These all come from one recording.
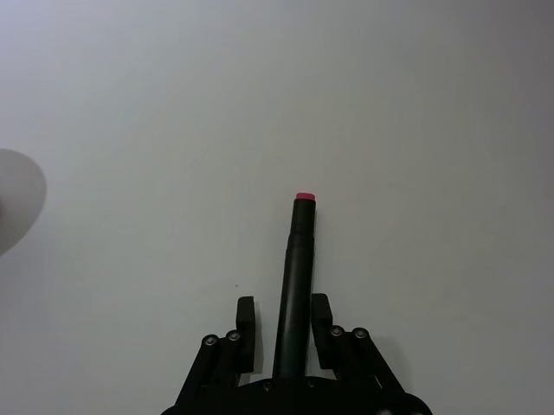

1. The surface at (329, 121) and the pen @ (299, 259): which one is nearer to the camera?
The pen @ (299, 259)
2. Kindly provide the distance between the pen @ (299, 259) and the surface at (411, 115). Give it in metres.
0.126 meters
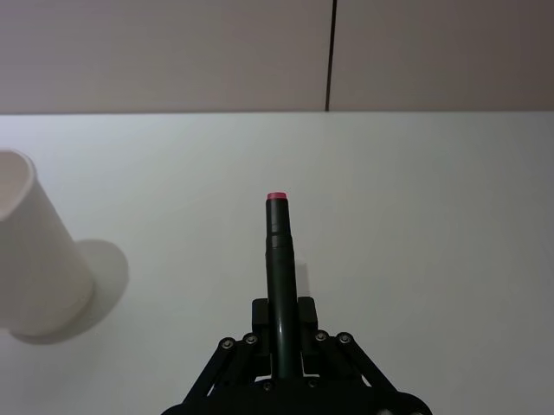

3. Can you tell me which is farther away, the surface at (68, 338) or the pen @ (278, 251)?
The surface at (68, 338)
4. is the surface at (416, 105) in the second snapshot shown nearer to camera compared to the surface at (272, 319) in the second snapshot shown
No
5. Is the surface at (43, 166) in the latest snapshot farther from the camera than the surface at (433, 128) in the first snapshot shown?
Yes
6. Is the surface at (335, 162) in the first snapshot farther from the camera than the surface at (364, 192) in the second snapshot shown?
No
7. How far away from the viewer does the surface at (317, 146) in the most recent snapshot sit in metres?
0.422 meters
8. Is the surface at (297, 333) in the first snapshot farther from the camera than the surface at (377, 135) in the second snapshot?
No
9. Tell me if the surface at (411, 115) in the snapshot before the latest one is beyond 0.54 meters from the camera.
No
